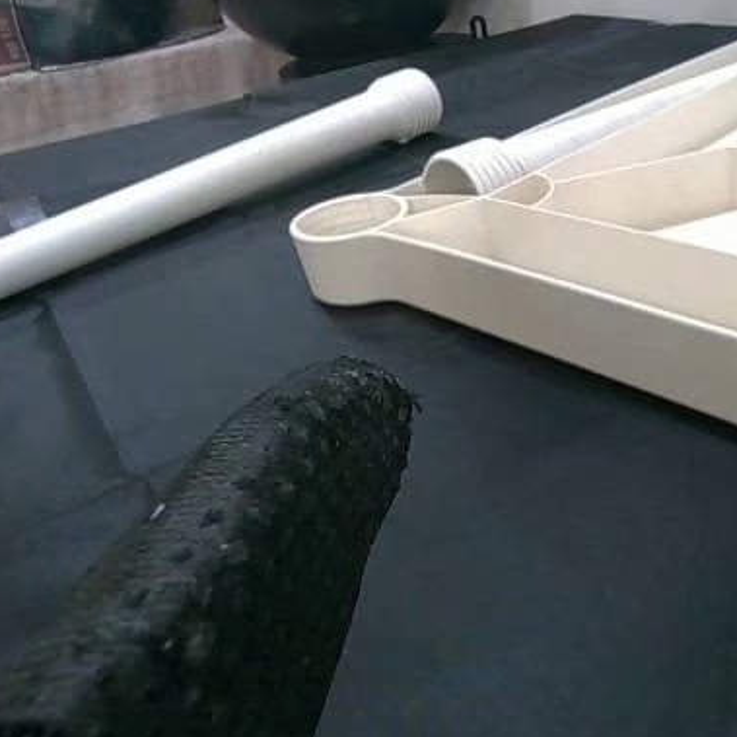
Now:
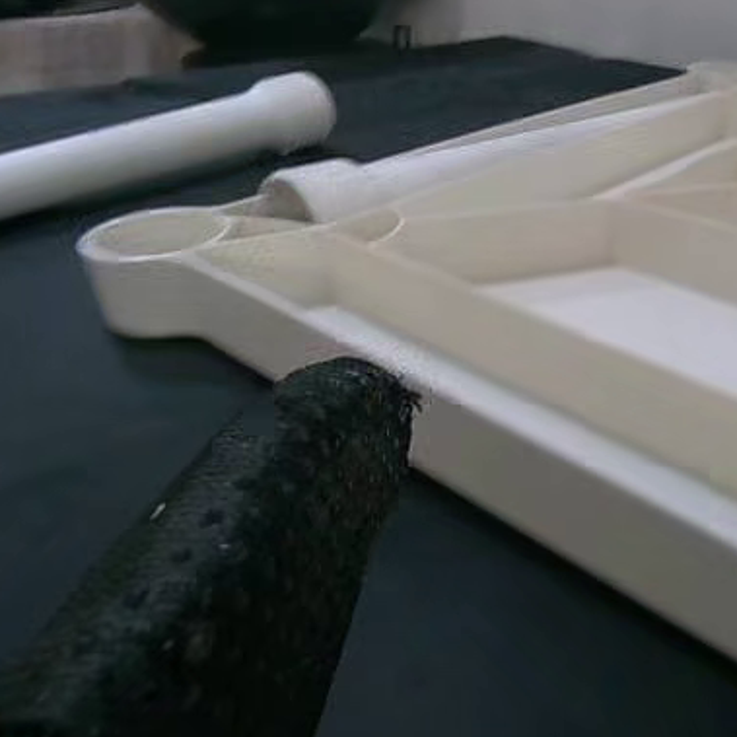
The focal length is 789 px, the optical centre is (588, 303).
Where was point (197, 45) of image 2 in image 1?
[290, 59]
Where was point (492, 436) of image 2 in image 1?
[684, 344]
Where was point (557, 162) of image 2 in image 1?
[669, 121]
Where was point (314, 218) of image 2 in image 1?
[476, 191]
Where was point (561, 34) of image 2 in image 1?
[631, 5]
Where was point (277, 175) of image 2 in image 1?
[437, 157]
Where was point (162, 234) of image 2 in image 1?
[349, 217]
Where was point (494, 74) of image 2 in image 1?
[577, 52]
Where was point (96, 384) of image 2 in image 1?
[324, 344]
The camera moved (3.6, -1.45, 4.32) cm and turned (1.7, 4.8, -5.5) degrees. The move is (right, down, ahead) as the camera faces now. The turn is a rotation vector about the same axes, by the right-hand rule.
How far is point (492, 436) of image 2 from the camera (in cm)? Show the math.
In image 1: (684, 344)
Lens distortion: small
Without the rotation = (684, 344) rotated by (-1.7, -4.8, 5.5) degrees = (612, 373)
Shift in x = 612 − 492 = 120 px
Pixels from centre = 612 − 588 = 24 px
Depth = (focal length × move right − pixels from centre × move ahead) ÷ shift = (789 × 3.6 − 24 × 4.32) ÷ 120 = (2840.4 − 103.68) ÷ 120 = 2736.72 ÷ 120 = 22.8 cm
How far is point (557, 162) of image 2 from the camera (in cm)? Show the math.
In image 1: (669, 121)
Lens distortion: small
Without the rotation = (669, 121) rotated by (-1.7, -4.8, 5.5) degrees = (618, 152)
Shift in x = 618 − 557 = 61 px
Pixels from centre = 618 − 588 = 30 px
Depth = (focal length × move right − pixels from centre × move ahead) ÷ shift = (789 × 3.6 − 30 × 4.32) ÷ 61 = (2840.4 − 129.6) ÷ 61 = 2710.8 ÷ 61 = 44.4 cm
